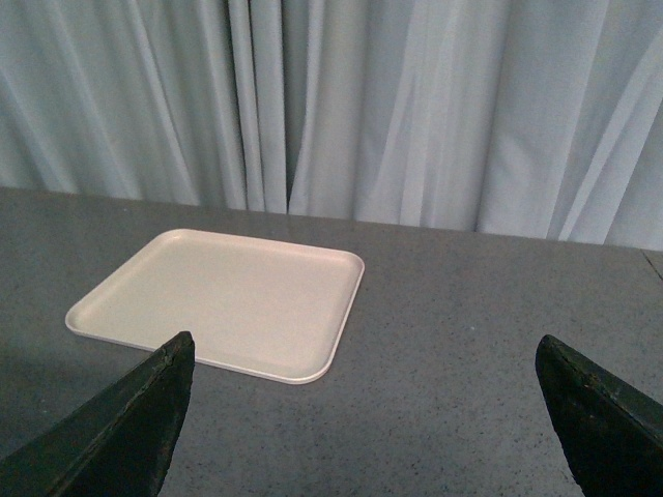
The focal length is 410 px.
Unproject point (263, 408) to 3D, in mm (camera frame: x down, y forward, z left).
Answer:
(139, 368, 61)

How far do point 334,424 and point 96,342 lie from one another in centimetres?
27.5

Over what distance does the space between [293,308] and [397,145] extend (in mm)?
263

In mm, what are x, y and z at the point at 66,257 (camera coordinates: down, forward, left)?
(5, 586, 379)

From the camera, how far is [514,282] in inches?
20.66

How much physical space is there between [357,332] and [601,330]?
267 mm

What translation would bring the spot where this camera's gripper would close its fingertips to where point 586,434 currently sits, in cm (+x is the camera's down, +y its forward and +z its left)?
(1.4, -1.9, -4.3)

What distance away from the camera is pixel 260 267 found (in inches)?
22.03

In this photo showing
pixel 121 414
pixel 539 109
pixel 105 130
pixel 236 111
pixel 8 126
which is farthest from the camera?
pixel 8 126

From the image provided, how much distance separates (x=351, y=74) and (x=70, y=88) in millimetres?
455

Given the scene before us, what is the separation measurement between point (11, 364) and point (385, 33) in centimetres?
54.7

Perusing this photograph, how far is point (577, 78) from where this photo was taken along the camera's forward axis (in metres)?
0.459

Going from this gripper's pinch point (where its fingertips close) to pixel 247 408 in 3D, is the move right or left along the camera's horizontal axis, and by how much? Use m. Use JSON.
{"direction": "left", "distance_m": 0.084}

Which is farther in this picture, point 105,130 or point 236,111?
point 105,130

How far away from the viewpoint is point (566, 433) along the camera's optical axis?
8.8 centimetres

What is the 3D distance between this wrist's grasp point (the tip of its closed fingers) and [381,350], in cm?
33.8

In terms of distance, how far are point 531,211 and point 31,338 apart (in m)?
0.643

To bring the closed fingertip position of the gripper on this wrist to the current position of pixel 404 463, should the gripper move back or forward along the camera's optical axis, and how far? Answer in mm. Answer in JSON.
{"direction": "forward", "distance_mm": 224}

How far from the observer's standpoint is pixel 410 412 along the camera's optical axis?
364mm

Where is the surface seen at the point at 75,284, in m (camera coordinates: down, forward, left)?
(0.040, 0.532, 0.334)

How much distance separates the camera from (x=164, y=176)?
72.4 cm

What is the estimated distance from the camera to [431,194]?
619 mm

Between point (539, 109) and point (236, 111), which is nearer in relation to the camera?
point (539, 109)

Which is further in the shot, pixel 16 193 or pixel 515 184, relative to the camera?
pixel 16 193

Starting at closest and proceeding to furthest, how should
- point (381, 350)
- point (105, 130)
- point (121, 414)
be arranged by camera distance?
point (121, 414) → point (381, 350) → point (105, 130)

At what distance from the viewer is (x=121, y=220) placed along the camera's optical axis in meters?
0.688

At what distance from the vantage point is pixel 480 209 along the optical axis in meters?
0.621
